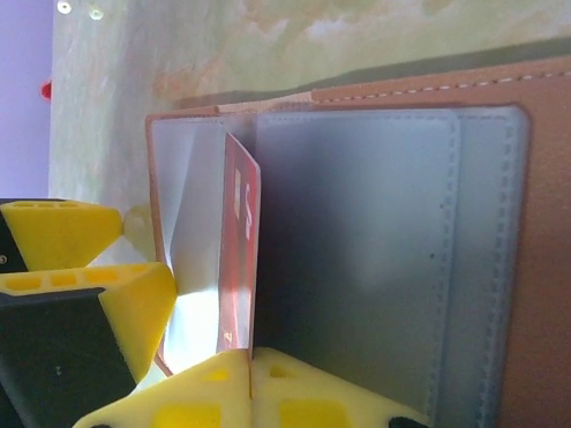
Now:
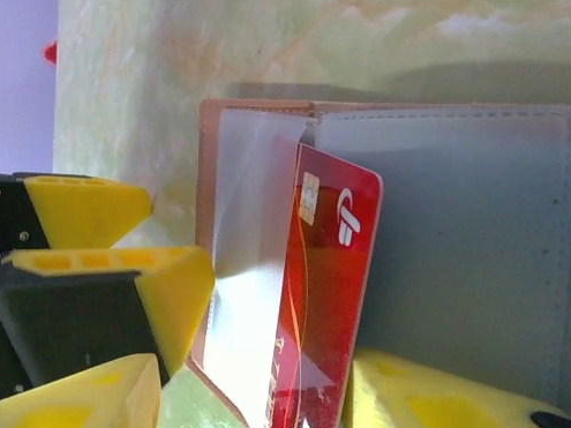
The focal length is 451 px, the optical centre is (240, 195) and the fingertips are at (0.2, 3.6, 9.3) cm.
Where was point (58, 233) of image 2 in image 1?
[34, 255]
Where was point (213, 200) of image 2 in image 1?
[159, 211]
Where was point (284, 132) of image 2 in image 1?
[209, 136]
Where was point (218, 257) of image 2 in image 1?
[174, 270]
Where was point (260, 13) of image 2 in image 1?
[193, 34]
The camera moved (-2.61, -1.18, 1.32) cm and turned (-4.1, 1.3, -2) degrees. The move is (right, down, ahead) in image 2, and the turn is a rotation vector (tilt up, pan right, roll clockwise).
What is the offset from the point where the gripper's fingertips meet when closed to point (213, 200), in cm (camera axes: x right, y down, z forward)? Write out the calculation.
Same point in image 1: (159, 211)
Lens distortion: small
With the camera's turn undone = (159, 211) rotated by (4.1, -1.3, 2) degrees = (148, 176)
Shift in x = 148 - 213 = -65 px
Pixels from centre = 148 - 240 = -92 px
Depth = (focal length * move right - pixels from centre * move ahead) / shift = (451 * (-2.61) - (-92) * 1.32) / (-65) = (-1177.11 - (-121.44)) / (-65) = -1055.67 / (-65) = 16.2 cm
Right of the camera = (x - centre x) * depth / focal length = (213 - 240) * 16.2 / 451 = -1.0 cm
Down from the camera = (y - centre y) * depth / focal length = (200 - 195) * 16.2 / 451 = 0.2 cm
Offset = (right, down, depth) - fingertips = (-1.0, 0.2, 16.2) - (0.2, 3.6, 9.3) = (-1.2, -3.4, 6.9) cm
Between the fingers? no
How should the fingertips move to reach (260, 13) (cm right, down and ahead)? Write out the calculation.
Same point in image 1: (193, 34)
Lens distortion: small
With the camera's turn undone = (193, 34) rotated by (4.1, -1.3, 2) degrees = (188, -6)
Shift in x = 188 - 260 = -72 px
Pixels from centre = 188 - 240 = -52 px
Depth = (focal length * move right - pixels from centre * move ahead) / shift = (451 * (-2.61) - (-52) * 1.32) / (-72) = (-1177.11 - (-68.64)) / (-72) = -1108.47 / (-72) = 15.4 cm
Right of the camera = (x - centre x) * depth / focal length = (260 - 240) * 15.4 / 451 = 0.7 cm
Down from the camera = (y - centre y) * depth / focal length = (13 - 195) * 15.4 / 451 = -6.2 cm
Offset = (right, down, depth) - fingertips = (0.7, -6.2, 15.4) - (0.2, 3.6, 9.3) = (0.5, -9.8, 6.1) cm
Between the fingers? no
